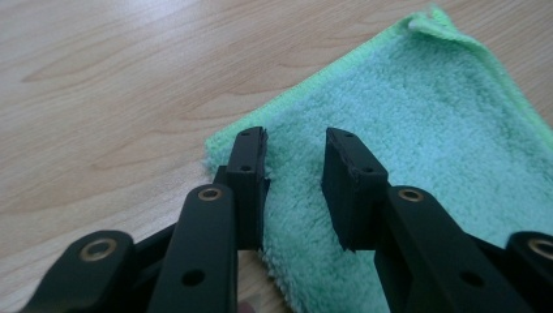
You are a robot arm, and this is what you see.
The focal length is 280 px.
Looking at this photo, what's the depth of the point at (270,13), in inches? Return JSON.
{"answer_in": 5.9}
Depth-wise, the point at (372,29) or the point at (347,56): which comes first? Return JSON.
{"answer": "point at (347,56)"}
Could you estimate how far the point at (18,107) is from the camera, in inches? Return JSON.
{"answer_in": 4.7}
What depth does the camera see the point at (134,208) at, in inches? Return JSON.
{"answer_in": 4.2}
the point at (347,21) further from lens than the point at (414,257)
Return JSON.
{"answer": true}
Find the real distance, not the image one, between the point at (347,21) and the point at (270,13). (Unit: inches) Return JSON.
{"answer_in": 1.6}
